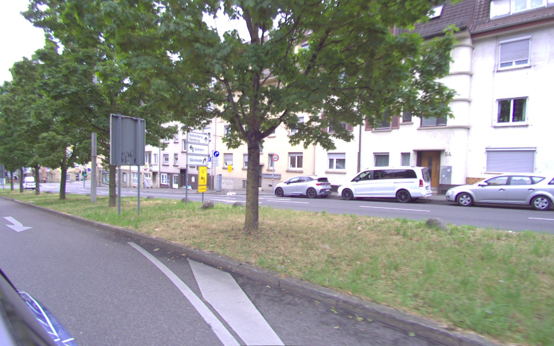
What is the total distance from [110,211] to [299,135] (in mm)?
7716

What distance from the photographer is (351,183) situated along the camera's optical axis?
17.1m

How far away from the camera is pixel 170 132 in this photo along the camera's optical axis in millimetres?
14335

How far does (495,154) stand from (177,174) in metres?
32.5

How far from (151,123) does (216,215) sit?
4.82 metres

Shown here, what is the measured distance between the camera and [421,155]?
17791mm

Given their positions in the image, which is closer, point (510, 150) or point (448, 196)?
point (448, 196)

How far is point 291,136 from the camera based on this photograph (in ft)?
26.7

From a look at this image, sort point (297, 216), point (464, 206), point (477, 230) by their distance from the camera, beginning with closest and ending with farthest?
point (477, 230) → point (297, 216) → point (464, 206)

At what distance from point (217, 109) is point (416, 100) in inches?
172

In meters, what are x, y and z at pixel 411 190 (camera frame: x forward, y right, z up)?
(14.87, 7.17, -0.91)

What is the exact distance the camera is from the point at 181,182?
3647 centimetres

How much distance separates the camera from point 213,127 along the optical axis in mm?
31953

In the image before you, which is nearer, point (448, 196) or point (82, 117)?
point (82, 117)

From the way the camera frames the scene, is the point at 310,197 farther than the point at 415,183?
Yes

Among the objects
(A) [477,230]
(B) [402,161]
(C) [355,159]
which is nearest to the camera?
(A) [477,230]

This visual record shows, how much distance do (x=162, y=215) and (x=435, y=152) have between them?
15.9m

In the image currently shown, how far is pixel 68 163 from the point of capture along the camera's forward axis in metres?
16.4

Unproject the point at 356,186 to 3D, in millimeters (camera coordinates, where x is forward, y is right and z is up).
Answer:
(16834, 4903, -820)

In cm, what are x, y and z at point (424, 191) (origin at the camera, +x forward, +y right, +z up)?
(1457, 770, -96)

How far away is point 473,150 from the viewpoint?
16.7 meters

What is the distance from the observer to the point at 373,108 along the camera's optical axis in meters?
6.66

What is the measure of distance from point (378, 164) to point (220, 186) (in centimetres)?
1486
